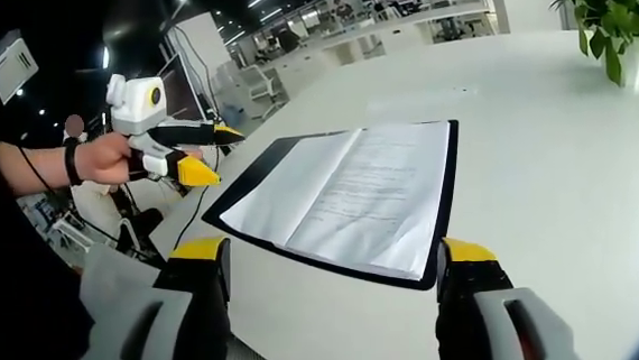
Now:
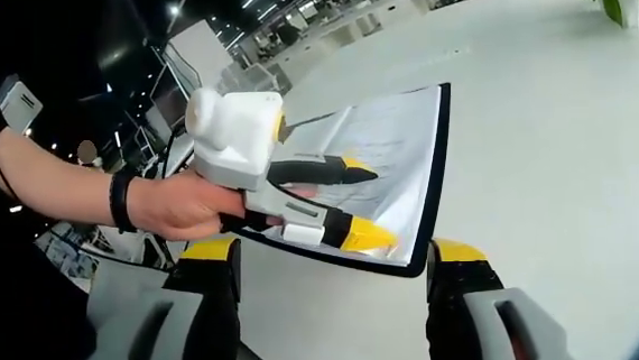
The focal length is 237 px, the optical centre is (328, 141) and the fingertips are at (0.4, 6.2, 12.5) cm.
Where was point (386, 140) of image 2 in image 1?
[398, 166]
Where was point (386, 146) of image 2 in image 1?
[398, 171]
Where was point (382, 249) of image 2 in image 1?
[395, 264]
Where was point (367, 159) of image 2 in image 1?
[379, 182]
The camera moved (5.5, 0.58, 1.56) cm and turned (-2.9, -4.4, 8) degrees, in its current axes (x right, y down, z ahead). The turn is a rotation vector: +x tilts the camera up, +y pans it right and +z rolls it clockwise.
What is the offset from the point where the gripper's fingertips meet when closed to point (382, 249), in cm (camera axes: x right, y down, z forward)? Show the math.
Match in image 1: (395, 264)
Lens distortion: too large to triangulate
Estimated depth ≈ 19.3 cm
Right of the camera ≈ 4.9 cm
Down from the camera ≈ 9.7 cm
From the fingertips = (right, down, depth) − fingertips = (4.9, 9.7, 19.3) − (0.4, 6.2, 12.5) = (4.5, 3.5, 6.8) cm
Between the fingers? no
